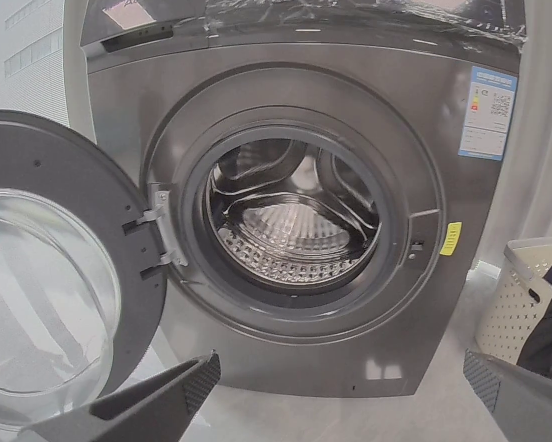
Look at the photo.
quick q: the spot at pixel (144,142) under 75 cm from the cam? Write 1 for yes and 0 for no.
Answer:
1
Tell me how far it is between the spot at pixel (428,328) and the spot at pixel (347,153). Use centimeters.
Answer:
Best guess: 34.6 cm.
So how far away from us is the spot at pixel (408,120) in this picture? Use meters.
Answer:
Depth: 0.263 m.
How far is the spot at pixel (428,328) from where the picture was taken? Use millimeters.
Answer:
I'd estimate 392 mm.
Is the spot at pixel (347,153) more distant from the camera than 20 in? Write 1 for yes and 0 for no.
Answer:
0
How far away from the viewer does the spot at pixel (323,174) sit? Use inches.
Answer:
23.9 in or so.
